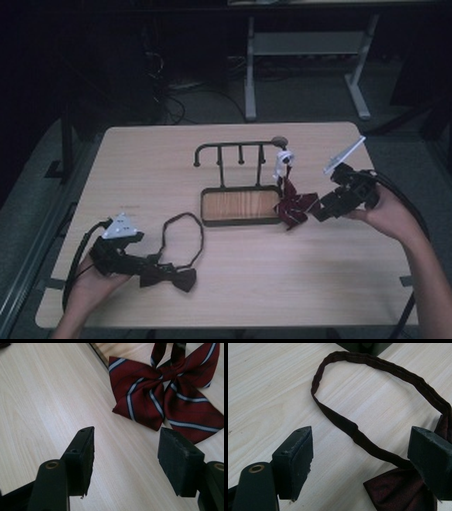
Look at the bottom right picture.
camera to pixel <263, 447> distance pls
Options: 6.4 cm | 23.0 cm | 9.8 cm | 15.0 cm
15.0 cm
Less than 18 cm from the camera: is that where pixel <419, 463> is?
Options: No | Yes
Yes
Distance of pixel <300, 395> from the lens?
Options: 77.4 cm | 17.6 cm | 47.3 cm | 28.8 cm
17.6 cm
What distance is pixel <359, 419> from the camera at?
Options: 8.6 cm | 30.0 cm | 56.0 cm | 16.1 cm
16.1 cm
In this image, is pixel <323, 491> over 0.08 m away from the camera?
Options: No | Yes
Yes
